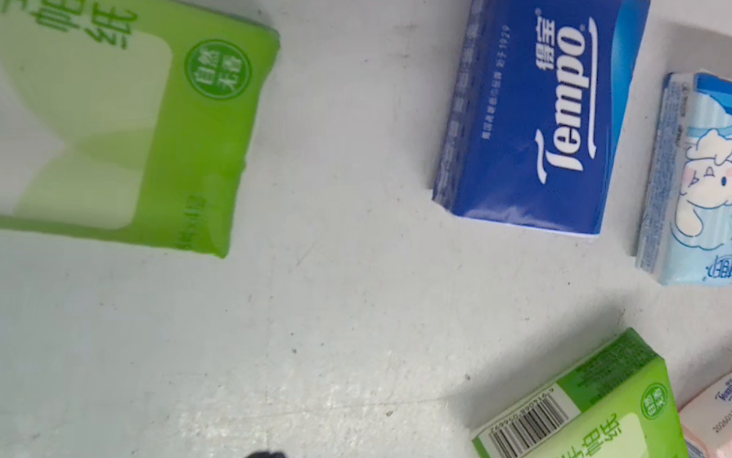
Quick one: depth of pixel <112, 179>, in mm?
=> 135 millimeters or so.
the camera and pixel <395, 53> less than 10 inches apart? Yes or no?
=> yes
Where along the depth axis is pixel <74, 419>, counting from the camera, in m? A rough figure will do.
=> 0.18 meters.
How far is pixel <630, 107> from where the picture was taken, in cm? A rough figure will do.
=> 18 centimeters.
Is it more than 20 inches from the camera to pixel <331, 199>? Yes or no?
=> no
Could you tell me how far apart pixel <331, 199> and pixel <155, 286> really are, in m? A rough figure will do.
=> approx 0.05 meters
